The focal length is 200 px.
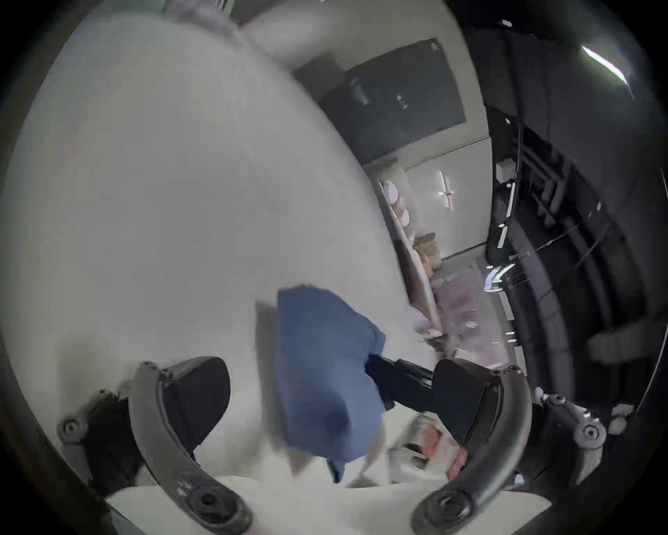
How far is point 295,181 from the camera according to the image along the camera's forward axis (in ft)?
1.01

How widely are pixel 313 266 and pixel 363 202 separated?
1.917 ft

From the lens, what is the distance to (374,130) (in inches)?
93.92

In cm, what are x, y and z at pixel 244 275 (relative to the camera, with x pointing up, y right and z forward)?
(-0.7, -7.7, 15.8)

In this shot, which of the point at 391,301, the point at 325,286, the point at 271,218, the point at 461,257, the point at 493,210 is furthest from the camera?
the point at 461,257

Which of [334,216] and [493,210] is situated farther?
[493,210]

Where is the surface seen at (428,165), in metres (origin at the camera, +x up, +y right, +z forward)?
(1.739, 1.607, 2.870)

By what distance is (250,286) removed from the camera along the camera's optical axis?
0.524ft

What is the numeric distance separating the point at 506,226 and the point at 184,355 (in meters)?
4.80

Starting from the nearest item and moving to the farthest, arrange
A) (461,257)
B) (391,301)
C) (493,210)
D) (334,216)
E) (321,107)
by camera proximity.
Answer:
(334,216), (391,301), (321,107), (493,210), (461,257)

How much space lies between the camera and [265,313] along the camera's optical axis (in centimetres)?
16.4

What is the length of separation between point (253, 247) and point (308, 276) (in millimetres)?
85

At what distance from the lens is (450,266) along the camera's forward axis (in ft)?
19.09

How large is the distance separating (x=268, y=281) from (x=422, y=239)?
487.4cm

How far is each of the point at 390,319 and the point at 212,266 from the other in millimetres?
477

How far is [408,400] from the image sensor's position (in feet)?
0.66

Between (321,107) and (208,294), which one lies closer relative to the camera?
(208,294)

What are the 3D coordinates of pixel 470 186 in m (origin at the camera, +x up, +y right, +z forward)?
(1.644, 2.750, 3.182)

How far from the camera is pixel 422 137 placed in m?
2.43

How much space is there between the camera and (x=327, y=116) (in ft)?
7.17

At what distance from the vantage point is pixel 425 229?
13.967 ft

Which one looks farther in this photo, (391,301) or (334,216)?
(391,301)

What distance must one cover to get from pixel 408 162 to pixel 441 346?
6.84 metres
